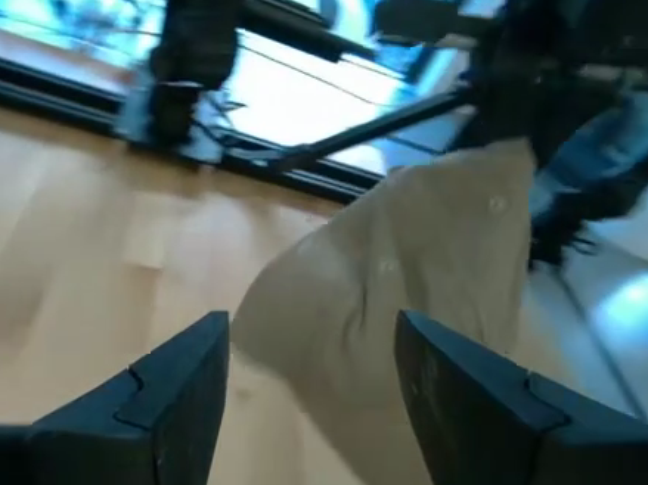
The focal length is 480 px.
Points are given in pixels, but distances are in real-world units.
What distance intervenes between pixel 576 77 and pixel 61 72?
61.9 cm

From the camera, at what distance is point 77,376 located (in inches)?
14.18

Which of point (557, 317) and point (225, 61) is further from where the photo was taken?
point (557, 317)

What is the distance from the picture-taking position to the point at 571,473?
0.055m

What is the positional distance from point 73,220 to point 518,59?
0.418 meters

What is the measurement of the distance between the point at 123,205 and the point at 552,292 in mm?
2461

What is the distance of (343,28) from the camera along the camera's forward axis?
1030mm

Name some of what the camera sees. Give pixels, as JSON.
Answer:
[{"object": "hat", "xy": [416, 288]}]

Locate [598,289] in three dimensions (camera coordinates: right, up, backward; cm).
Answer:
(147.9, -25.8, -275.0)

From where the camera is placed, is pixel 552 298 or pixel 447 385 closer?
pixel 447 385

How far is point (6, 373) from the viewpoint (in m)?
0.337

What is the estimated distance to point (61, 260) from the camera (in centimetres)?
42.6

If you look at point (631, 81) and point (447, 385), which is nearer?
point (447, 385)

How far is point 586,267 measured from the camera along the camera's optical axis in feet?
9.453

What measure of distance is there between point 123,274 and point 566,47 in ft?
1.283

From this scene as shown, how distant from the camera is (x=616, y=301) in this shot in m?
2.742

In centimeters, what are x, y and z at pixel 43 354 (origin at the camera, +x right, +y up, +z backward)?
(-22.5, -9.0, -35.9)

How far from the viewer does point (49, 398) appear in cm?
34.0
